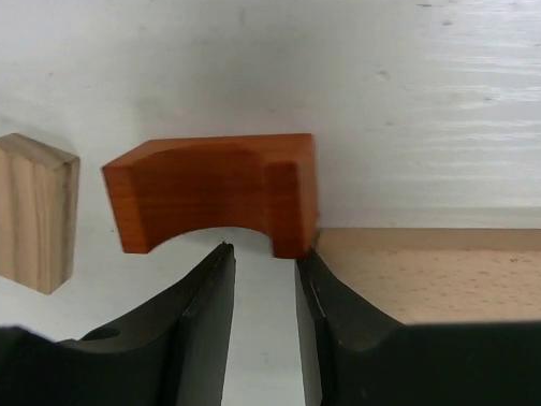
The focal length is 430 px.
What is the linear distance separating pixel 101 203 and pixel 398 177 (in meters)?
0.11

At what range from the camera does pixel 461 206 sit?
13.3cm

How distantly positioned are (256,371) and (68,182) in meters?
0.11

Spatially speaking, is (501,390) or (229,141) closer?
(501,390)

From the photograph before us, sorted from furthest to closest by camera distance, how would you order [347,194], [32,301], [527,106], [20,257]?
[32,301] → [20,257] → [347,194] → [527,106]

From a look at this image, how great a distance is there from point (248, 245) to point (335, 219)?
0.114 ft

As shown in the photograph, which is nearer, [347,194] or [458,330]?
[458,330]

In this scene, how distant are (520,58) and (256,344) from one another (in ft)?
0.46

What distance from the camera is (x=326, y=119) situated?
5.20 inches

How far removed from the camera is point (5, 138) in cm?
15.8

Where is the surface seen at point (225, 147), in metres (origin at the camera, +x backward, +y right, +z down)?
(-0.124, -0.013, -0.016)

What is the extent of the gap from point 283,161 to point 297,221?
0.02 m

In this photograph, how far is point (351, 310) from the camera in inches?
3.35

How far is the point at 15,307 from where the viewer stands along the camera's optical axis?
0.20 meters

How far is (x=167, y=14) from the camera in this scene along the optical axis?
0.13 m

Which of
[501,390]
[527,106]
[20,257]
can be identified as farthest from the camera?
[20,257]

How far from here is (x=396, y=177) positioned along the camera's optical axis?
0.13 meters

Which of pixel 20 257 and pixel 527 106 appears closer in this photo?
pixel 527 106

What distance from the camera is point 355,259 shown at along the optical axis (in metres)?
0.14

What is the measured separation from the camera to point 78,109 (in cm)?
15.2

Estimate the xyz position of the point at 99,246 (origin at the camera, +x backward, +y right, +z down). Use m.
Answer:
(-0.176, -0.071, 0.018)

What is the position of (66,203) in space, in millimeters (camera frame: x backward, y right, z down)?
(-163, -78, 0)

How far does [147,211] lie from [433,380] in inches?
4.30
